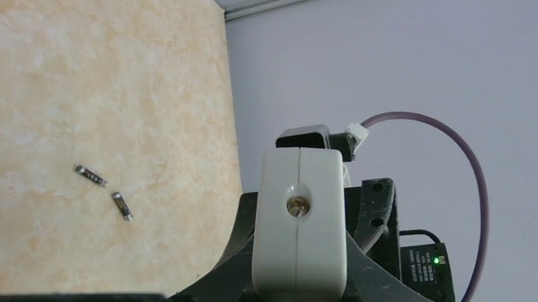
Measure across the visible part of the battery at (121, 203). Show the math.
Actual size ~ 4.3 cm
Edges: (115, 193), (130, 220)
Size in the image = sqrt((130 - 115)**2 + (220 - 193)**2) = 31 px
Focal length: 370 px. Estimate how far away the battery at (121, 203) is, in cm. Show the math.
Depth = focal length * actual size / size in the image = 370 * 4.3 / 31 = 51.3 cm
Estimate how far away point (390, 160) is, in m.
0.84
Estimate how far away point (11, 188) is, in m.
0.36
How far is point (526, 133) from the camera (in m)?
0.76
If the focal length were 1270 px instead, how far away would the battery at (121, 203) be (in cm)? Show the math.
Depth = focal length * actual size / size in the image = 1270 * 4.3 / 31 = 176.2 cm
